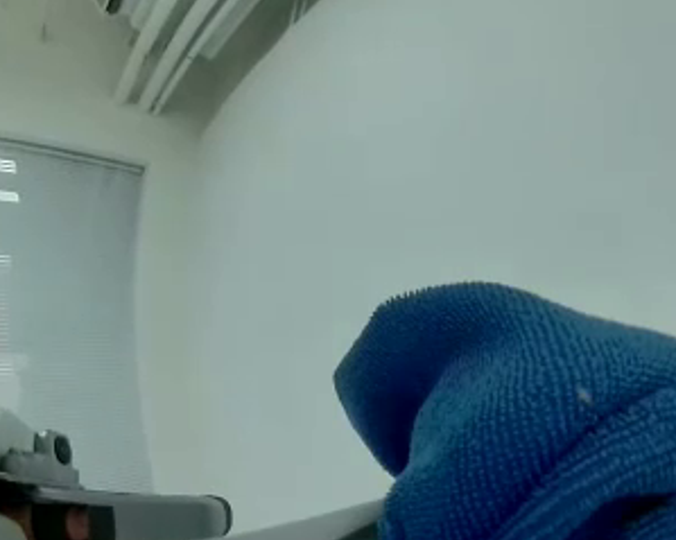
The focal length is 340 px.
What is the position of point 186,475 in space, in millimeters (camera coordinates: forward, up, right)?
(1476, -887, -757)

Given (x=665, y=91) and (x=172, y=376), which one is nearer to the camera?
(x=665, y=91)

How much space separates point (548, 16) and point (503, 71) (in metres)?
0.155

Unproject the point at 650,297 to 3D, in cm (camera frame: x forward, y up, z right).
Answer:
(35.0, -2.7, 43.7)

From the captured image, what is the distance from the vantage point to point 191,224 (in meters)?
1.964

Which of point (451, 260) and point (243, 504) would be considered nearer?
point (451, 260)

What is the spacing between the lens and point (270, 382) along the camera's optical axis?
108.5 cm

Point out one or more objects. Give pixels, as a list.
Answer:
- cloth (534, 514)

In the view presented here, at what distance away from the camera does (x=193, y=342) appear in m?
1.645

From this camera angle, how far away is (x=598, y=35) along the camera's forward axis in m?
0.454

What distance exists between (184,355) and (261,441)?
800 millimetres

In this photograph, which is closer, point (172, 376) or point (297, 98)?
point (297, 98)

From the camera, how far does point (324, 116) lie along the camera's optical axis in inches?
42.37

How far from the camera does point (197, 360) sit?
1579 mm

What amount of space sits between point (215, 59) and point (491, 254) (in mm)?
2198

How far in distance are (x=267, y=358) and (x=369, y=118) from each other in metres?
0.759

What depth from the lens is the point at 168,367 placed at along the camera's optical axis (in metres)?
1.824

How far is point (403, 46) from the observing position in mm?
856
